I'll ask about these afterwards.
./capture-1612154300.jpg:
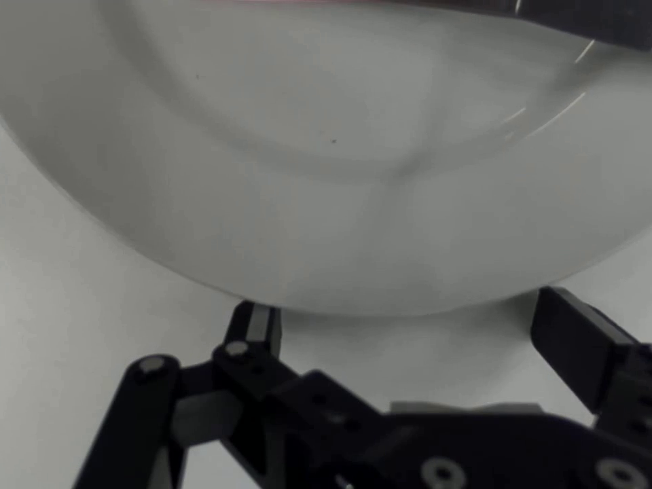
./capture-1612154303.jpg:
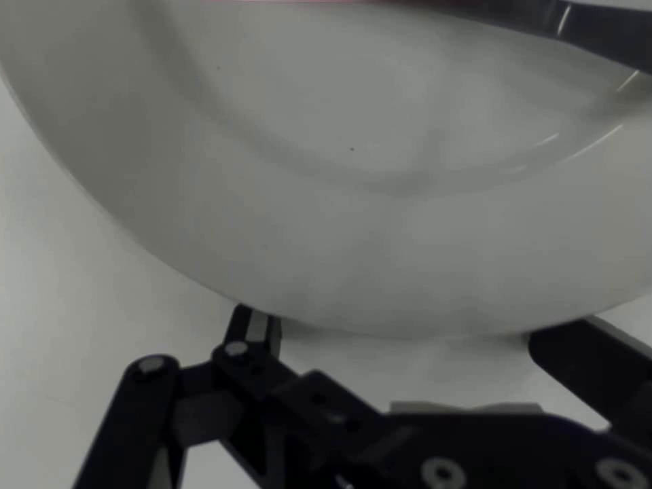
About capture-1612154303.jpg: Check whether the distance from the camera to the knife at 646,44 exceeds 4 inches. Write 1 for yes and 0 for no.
1

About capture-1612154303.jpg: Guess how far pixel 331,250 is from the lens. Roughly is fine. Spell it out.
six inches

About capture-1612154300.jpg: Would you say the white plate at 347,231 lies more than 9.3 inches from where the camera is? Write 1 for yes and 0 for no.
0

